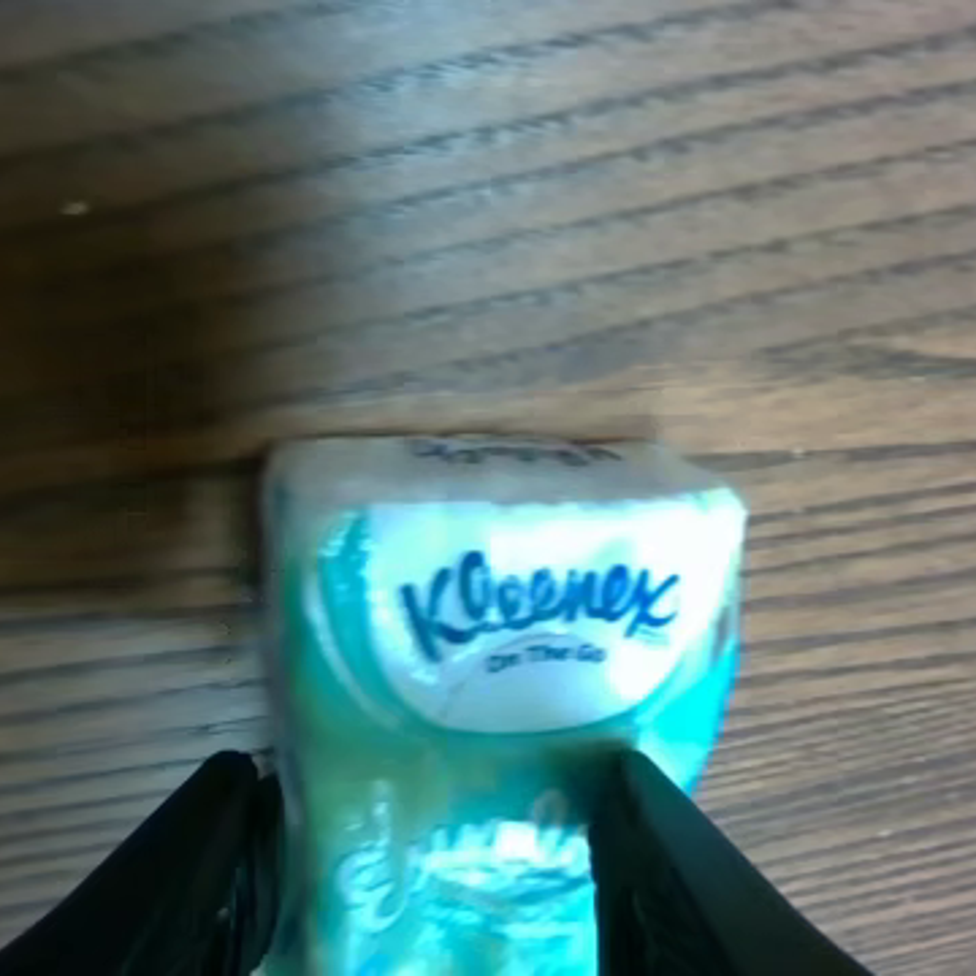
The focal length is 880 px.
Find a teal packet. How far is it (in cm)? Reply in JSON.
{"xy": [502, 570], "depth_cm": 8.6}
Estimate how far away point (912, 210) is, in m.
0.11
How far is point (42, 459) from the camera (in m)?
0.10
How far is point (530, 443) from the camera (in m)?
0.11
